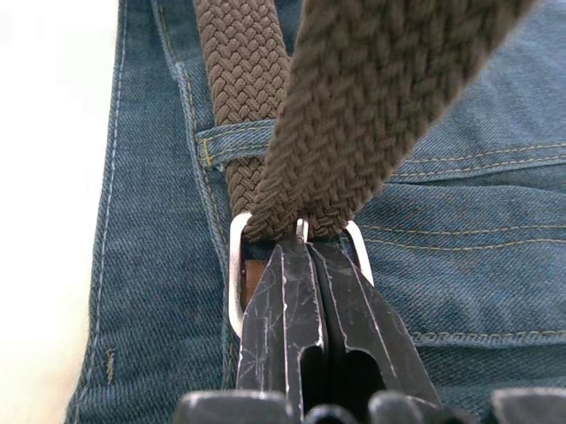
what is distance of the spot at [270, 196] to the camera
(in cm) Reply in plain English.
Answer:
The camera is 8.3 centimeters from the spot at [270, 196].
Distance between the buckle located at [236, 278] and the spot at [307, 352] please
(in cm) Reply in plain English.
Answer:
Somewhere around 4.1 centimeters.
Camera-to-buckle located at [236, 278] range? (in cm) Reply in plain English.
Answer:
The camera is 9.4 centimeters from the buckle located at [236, 278].
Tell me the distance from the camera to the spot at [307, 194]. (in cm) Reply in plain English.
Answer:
The spot at [307, 194] sits about 8.0 centimeters away.
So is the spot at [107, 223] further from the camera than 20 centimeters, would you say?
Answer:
no
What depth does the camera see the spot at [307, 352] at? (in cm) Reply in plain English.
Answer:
Estimated at 5.7 centimeters.
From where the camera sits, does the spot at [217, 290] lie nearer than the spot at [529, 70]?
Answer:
yes
